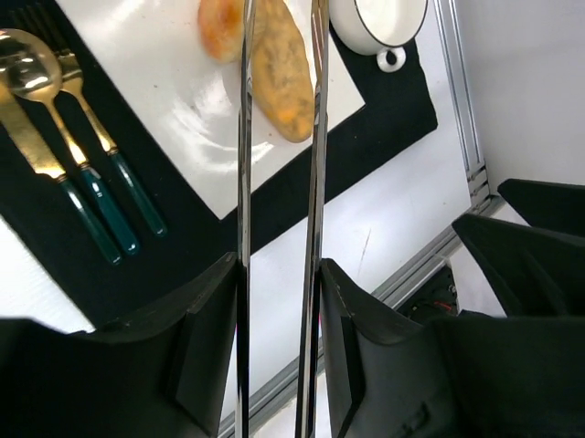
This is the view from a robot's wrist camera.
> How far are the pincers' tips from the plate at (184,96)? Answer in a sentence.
It measures 22.1 cm.
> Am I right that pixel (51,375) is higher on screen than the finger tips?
No.
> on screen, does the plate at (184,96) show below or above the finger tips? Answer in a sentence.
In the image, the plate at (184,96) is above the finger tips.
